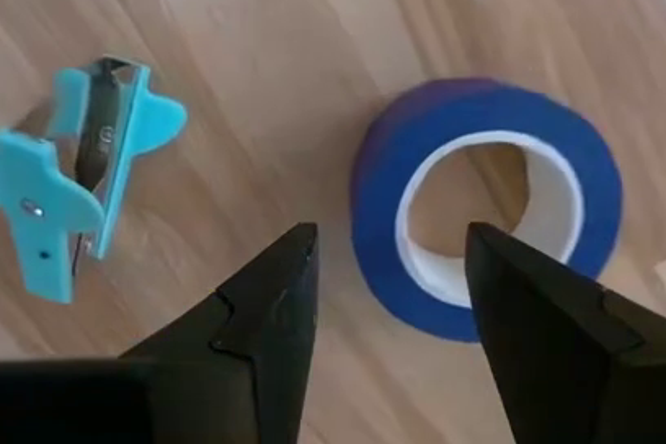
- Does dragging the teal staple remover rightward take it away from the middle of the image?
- no
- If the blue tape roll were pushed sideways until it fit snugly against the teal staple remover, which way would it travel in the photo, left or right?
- left
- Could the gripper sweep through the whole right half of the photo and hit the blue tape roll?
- yes
